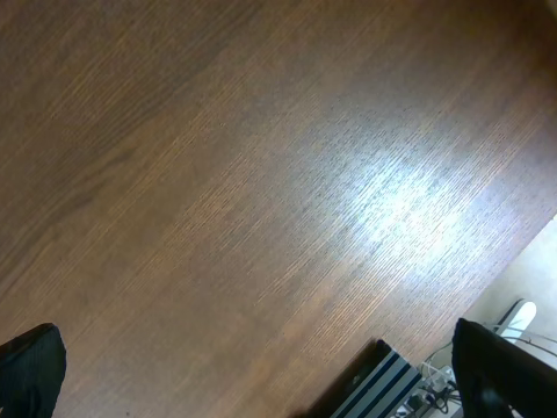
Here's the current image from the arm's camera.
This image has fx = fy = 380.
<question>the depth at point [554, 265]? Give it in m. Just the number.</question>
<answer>1.421</answer>
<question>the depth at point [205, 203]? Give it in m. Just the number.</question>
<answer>0.342</answer>
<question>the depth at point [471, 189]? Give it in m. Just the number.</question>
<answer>0.416</answer>
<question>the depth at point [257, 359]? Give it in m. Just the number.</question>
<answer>0.387</answer>
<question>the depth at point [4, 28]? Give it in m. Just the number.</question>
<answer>0.273</answer>
